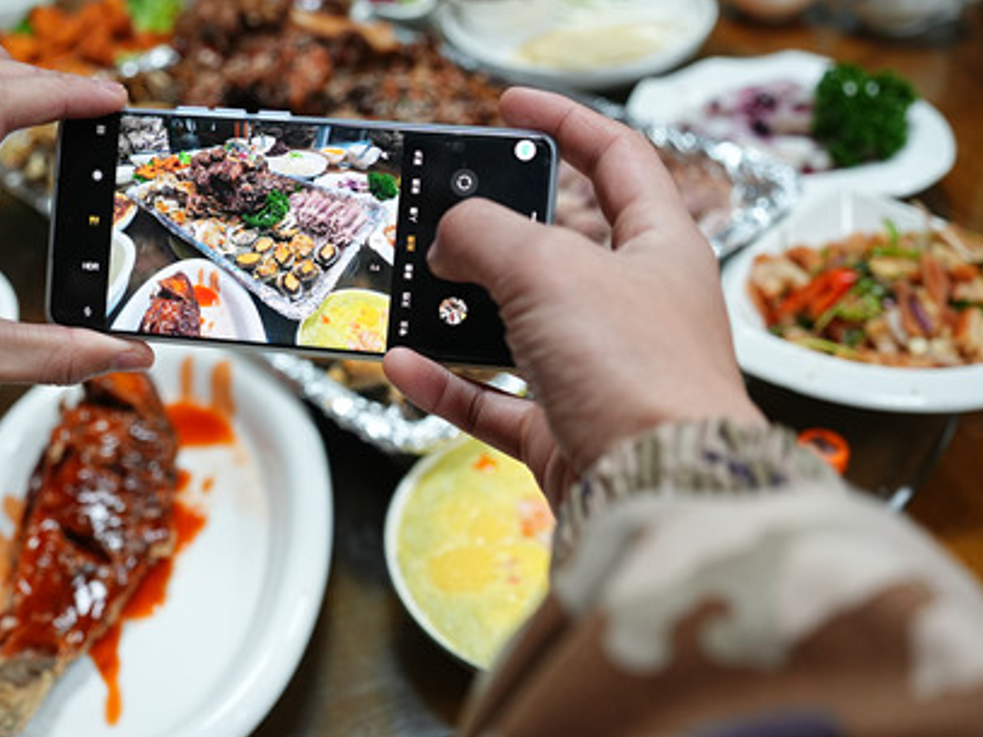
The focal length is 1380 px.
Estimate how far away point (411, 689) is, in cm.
50.9
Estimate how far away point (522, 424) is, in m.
0.431
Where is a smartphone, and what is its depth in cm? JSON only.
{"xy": [281, 230], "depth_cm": 44.7}
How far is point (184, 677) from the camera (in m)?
0.508
